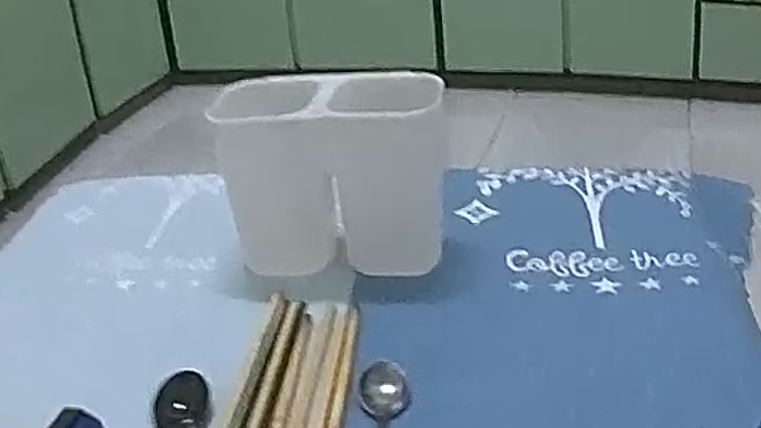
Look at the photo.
To approach the metal spoon @ (x=384, y=388) from the side facing the black spoon @ (x=180, y=410), do I come in from the right or left, in the camera view? -> left
Is the list [the black spoon @ (x=180, y=410), the metal spoon @ (x=384, y=388)] already sorted by image x from smallest to largest, with x growing rightward? -> yes
